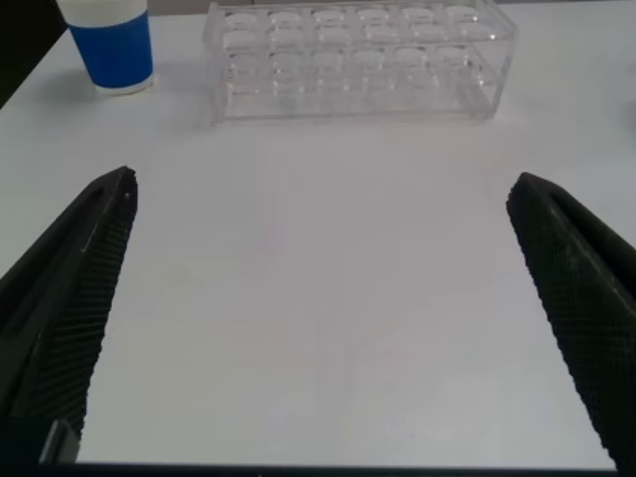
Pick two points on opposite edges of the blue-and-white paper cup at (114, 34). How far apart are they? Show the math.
True size: about 6.4 cm
Edges: (74, 38), (149, 32)
Size in the image = sqrt((149 - 74)^2 + (38 - 32)^2) = 75 px
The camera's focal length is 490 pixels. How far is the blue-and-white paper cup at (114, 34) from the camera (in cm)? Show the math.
Distance from the camera = focal length * true size / size in the image = 490 * 6.4 / 75 = 41.8 cm
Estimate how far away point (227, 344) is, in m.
0.257
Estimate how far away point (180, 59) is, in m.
0.506
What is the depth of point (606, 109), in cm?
40.5
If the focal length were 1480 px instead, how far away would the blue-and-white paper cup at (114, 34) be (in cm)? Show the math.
Distance from the camera = focal length * true size / size in the image = 1480 * 6.4 / 75 = 126.3 cm
